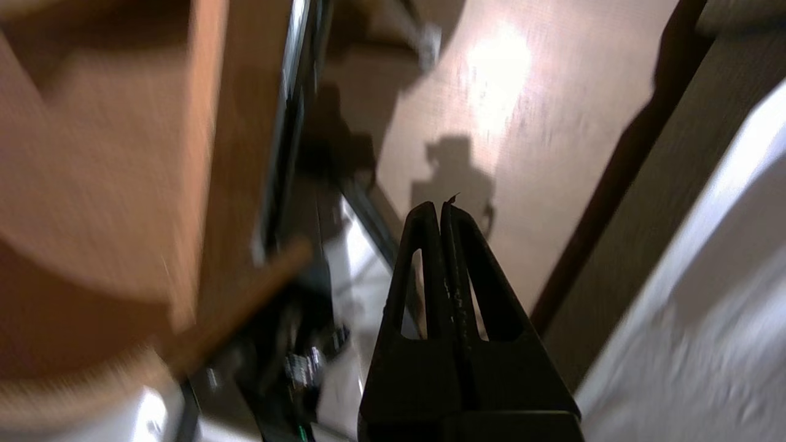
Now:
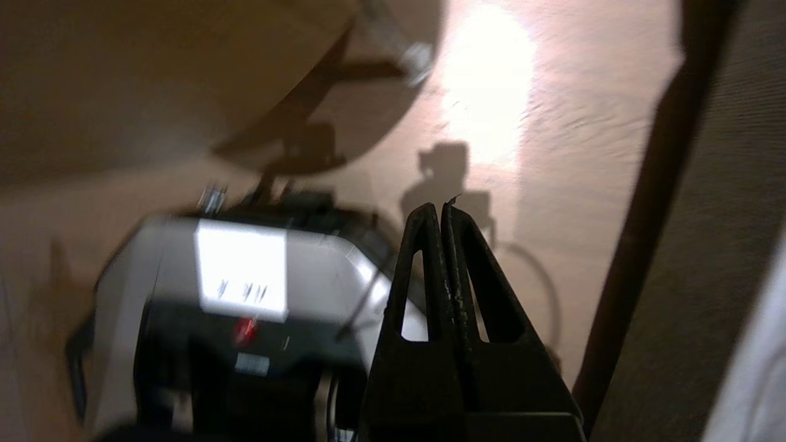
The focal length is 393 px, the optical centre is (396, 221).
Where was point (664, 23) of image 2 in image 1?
[646, 60]
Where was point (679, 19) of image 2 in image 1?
[659, 60]
